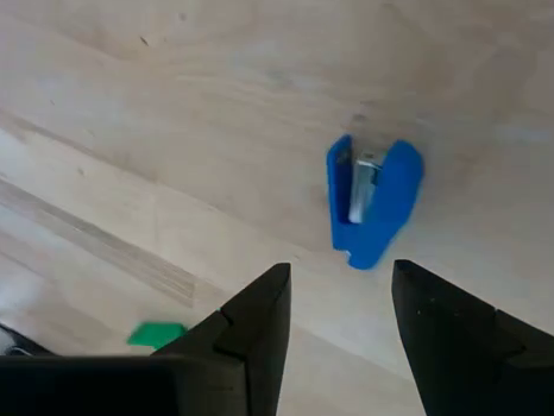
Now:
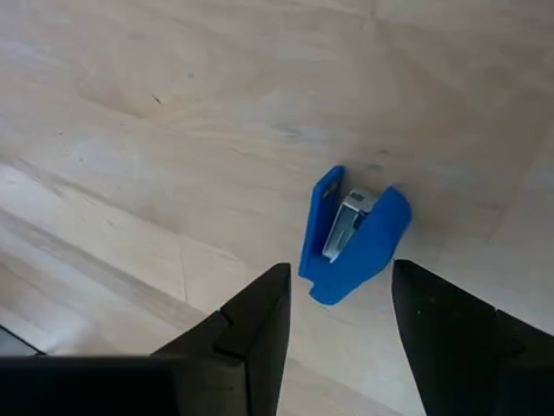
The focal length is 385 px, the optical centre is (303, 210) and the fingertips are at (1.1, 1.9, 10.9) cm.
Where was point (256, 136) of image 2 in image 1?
[247, 82]
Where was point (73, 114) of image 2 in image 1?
[47, 52]
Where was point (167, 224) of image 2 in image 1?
[145, 173]
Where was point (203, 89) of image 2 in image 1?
[195, 32]
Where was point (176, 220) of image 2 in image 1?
[157, 169]
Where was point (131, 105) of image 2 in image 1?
[115, 45]
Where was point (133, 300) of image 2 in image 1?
[99, 255]
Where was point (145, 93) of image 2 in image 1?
[132, 34]
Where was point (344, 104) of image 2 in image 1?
[337, 54]
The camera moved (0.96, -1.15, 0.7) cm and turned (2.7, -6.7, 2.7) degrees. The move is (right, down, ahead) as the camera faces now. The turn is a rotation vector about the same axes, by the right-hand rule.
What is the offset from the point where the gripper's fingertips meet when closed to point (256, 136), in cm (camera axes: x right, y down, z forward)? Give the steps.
Match in image 1: (247, 82)
Lens distortion: small
Without the rotation = (247, 82) rotated by (-2.7, 6.7, -2.7) degrees = (287, 105)
Parallax in x = 287 − 256 = 31 px
Pixels from centre = 287 − 303 = -16 px
Depth = (focal length × move right − pixels from centre × move ahead) / parallax = (385 × 0.96 − (-16) × 0.7) / 31 = (369.6 − (-11.2)) / 31 = 380.8 / 31 = 12.3 cm
Right of the camera = (x − centre x) × depth / focal length = (256 − 303) × 12.3 / 385 = -1.5 cm
Down from the camera = (y − centre y) × depth / focal length = (136 − 210) × 12.3 / 385 = -2.4 cm
From the fingertips = (right, down, depth) − fingertips = (-1.5, -2.4, 12.3) − (1.1, 1.9, 10.9) = (-2.6, -4.3, 1.4) cm
Between the fingers? no
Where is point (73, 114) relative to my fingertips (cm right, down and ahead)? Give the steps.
Match in image 1: (47, 52)
Lens distortion: small
Without the rotation = (47, 52) rotated by (-2.7, 6.7, -2.7) degrees = (105, 93)
Parallax in x = 105 − 73 = 32 px
Pixels from centre = 105 − 303 = -198 px
Depth = (focal length × move right − pixels from centre × move ahead) / parallax = (385 × 0.96 − (-198) × 0.7) / 32 = (369.6 − (-138.6)) / 32 = 508.2 / 32 = 15.9 cm
Right of the camera = (x − centre x) × depth / focal length = (73 − 303) × 15.9 / 385 = -9.5 cm
Down from the camera = (y − centre y) × depth / focal length = (114 − 210) × 15.9 / 385 = -4.0 cm
From the fingertips = (right, down, depth) − fingertips = (-9.5, -4.0, 15.9) − (1.1, 1.9, 10.9) = (-10.6, -5.9, 5.0) cm
Between the fingers? no
